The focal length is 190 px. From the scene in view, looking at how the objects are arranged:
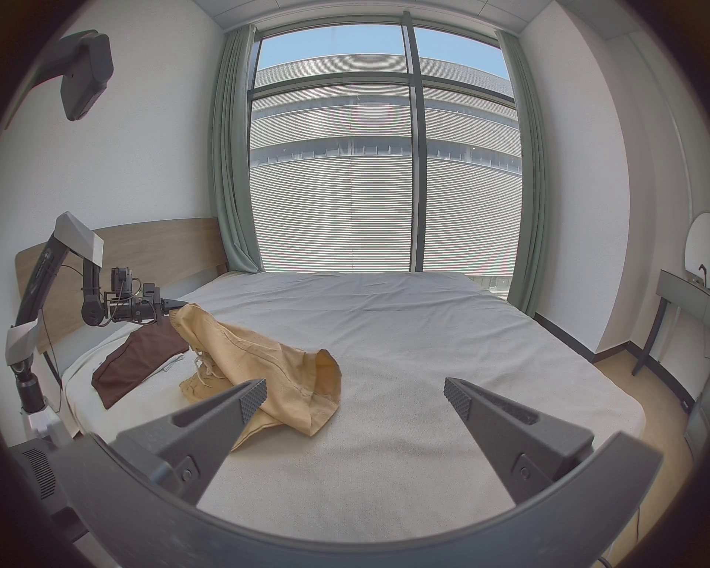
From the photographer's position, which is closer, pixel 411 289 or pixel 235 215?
pixel 411 289

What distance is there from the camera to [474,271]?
144.8 cm

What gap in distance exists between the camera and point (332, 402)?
36.5 centimetres

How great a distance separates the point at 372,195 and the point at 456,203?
0.659 m

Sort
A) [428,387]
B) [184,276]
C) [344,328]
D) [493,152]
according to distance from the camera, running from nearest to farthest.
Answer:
1. [428,387]
2. [344,328]
3. [184,276]
4. [493,152]

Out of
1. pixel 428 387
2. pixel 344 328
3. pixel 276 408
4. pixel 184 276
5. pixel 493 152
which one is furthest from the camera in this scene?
pixel 493 152

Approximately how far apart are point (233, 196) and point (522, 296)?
251.9 cm

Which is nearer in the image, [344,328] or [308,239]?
[344,328]

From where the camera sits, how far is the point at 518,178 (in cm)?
118.0

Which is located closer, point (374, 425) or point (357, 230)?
point (374, 425)

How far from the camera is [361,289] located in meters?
1.071

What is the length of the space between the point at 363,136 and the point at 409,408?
168.5cm

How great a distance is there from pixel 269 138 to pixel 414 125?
1.159 meters

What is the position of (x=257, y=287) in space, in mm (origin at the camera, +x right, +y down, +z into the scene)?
(-609, 17, 1129)

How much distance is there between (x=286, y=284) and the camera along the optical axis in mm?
1172

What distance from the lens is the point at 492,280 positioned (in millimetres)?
1460

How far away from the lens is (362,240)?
59.54 inches

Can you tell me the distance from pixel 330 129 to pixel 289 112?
0.396 meters

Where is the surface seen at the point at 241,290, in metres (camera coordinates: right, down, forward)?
(-0.682, 0.039, 1.056)

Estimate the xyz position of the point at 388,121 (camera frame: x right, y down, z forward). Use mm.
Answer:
(271, -1302, 1230)

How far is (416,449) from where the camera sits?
0.845 ft

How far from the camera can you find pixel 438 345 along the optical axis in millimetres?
553

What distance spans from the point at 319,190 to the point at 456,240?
3.764 feet
